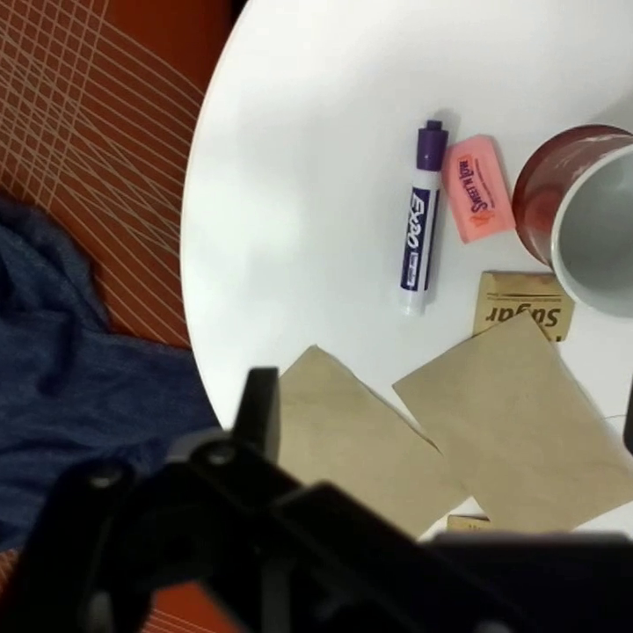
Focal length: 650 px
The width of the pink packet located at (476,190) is 3.5 centimeters.
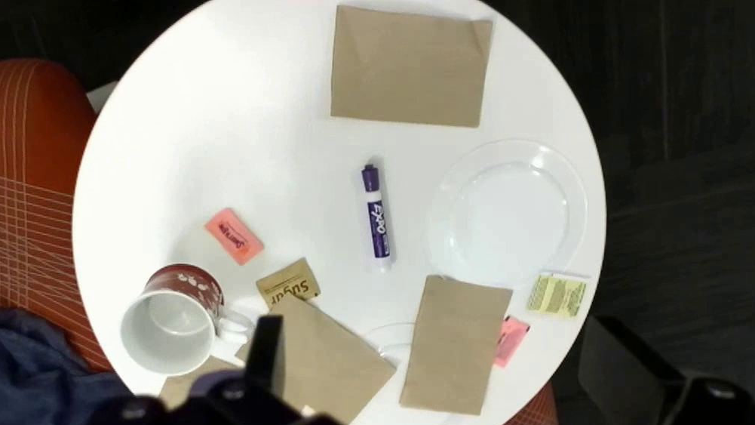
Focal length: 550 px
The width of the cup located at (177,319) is 12.8 centimeters.
